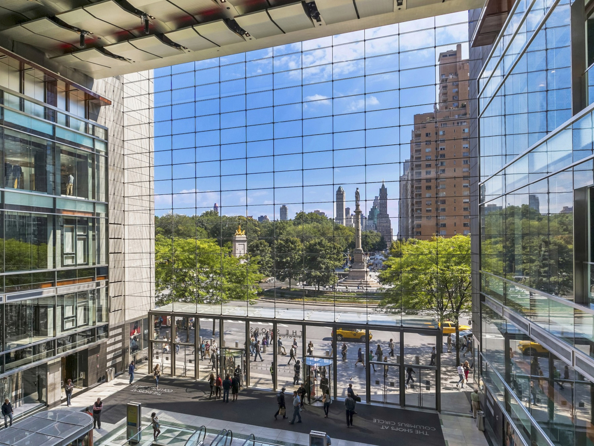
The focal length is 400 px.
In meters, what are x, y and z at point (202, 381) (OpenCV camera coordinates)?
(-4.65, 7.80, 19.50)

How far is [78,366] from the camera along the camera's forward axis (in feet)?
58.4

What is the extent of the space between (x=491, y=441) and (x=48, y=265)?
17733 millimetres

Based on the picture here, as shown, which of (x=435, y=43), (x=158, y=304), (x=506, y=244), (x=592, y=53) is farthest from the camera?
(x=158, y=304)

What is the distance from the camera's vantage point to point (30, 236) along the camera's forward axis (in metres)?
15.2

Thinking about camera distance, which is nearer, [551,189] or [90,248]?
[551,189]

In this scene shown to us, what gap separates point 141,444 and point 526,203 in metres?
13.3

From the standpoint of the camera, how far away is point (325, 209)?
19.2m

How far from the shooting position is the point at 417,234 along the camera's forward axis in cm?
1825

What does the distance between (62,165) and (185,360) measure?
1100cm

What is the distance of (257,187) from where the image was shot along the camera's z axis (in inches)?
799

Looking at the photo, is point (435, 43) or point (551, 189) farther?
point (435, 43)

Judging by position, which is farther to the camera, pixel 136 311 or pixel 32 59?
pixel 136 311

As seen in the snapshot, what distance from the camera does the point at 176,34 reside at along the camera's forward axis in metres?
14.1

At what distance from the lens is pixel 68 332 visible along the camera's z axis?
54.7 ft

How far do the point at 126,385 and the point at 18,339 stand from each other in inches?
232

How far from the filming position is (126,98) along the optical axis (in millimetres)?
21902

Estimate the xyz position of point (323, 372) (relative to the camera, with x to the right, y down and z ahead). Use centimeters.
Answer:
(113, 647, 1724)

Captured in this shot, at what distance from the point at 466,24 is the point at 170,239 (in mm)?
18297

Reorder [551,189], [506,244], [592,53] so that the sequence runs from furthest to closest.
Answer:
[506,244] > [551,189] > [592,53]

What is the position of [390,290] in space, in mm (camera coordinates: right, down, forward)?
(4365, 3133, 18641)

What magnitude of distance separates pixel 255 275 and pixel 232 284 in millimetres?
1448

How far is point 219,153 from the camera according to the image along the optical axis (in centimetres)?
2109
